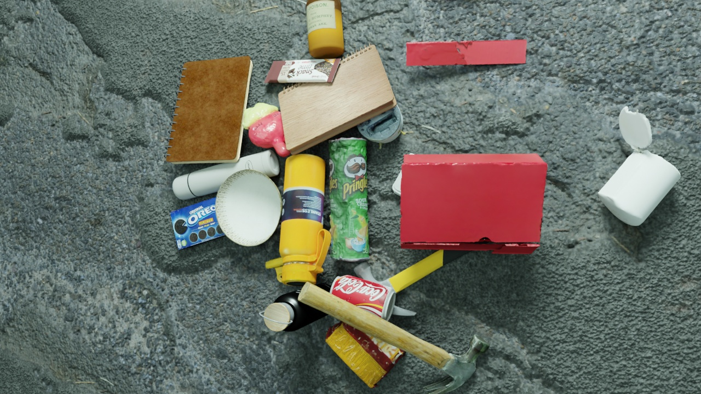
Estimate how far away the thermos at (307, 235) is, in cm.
90.1
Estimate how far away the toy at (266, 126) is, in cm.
97.4
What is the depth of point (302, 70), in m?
0.96
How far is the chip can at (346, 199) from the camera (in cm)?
91.8
